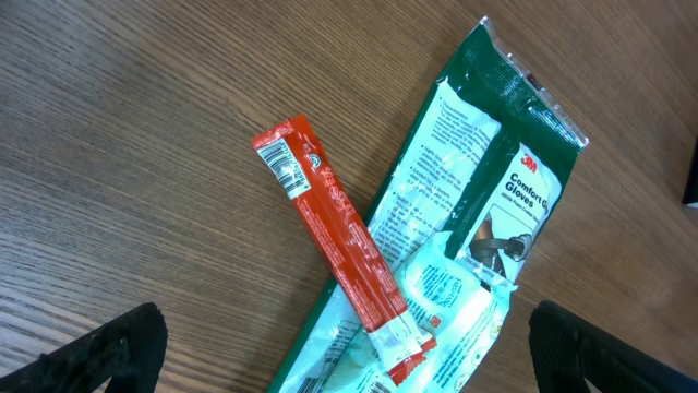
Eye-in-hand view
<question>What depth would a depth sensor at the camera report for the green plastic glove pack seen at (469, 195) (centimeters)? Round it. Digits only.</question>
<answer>23</answer>
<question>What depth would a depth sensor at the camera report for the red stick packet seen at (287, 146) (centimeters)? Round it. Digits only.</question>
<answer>19</answer>
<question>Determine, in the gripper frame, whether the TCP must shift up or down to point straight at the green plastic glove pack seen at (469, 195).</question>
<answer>down</answer>
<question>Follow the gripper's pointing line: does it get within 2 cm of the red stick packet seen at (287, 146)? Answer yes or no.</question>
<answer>no</answer>
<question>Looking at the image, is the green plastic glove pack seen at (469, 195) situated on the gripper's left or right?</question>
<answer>right</answer>
